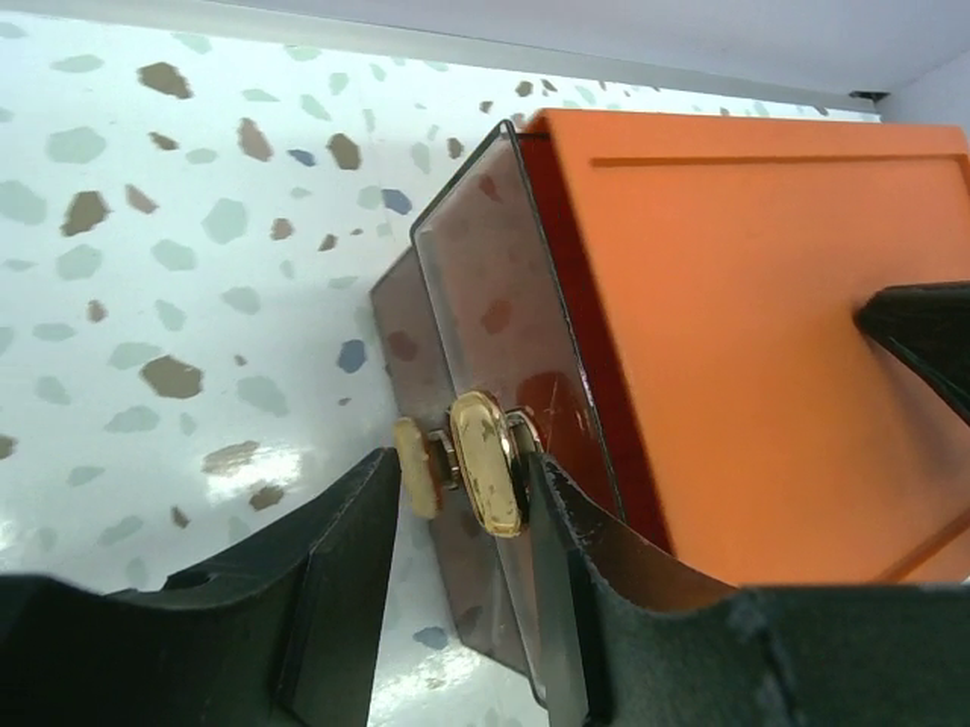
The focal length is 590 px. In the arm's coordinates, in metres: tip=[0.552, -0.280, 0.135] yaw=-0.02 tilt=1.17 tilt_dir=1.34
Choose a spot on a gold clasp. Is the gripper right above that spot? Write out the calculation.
Gold clasp: at (485, 462)
Where the gripper would land: (462, 465)
Offset right in the picture: about 0.004 m
Offset up in the picture: about 0.001 m
Picture right, in the arm's axes = (cos(yaw), sin(yaw)) = (cos(-0.02), sin(-0.02)) = (1.000, -0.020)
Picture up, in the arm's axes = (-sin(yaw), cos(yaw)) = (0.020, 1.000)
Move = offset right * picture right + offset up * picture up = 0.004 * (1.000, -0.020) + 0.001 * (0.020, 1.000) = (0.004, 0.001) m
New position = tip + move = (0.552, -0.280) + (0.004, 0.001) = (0.556, -0.279) m
Length of the move = sqrt(0.004^2 + 0.001^2) = 0.004 m
Lined up (within 0.02 m)? 0.004 < 0.02, so yes
